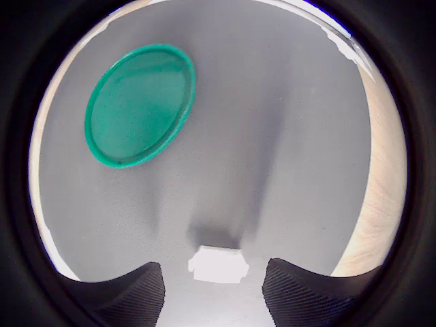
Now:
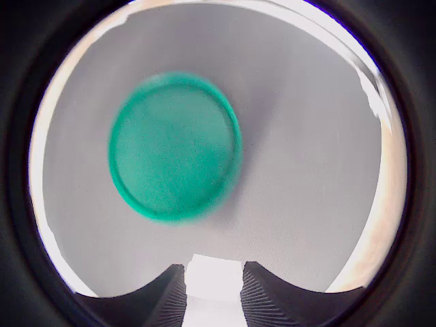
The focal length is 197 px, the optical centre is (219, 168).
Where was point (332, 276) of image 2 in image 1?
[344, 237]
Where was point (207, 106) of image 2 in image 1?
[163, 59]
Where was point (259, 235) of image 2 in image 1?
[230, 172]
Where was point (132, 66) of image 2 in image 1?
[108, 53]
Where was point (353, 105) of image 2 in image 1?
[316, 46]
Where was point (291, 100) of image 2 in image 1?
[242, 42]
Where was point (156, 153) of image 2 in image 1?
[121, 105]
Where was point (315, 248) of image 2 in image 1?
[309, 191]
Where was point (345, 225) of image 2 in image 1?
[343, 163]
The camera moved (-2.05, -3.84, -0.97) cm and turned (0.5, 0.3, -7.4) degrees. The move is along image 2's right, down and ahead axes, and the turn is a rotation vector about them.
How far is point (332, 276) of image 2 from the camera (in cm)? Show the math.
Match in image 1: (344, 237)
Lens distortion: too large to triangulate
Depth ≈ 11.4 cm
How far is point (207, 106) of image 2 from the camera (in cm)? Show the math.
Match in image 1: (163, 59)
Lens distortion: too large to triangulate
Depth ≈ 10.8 cm
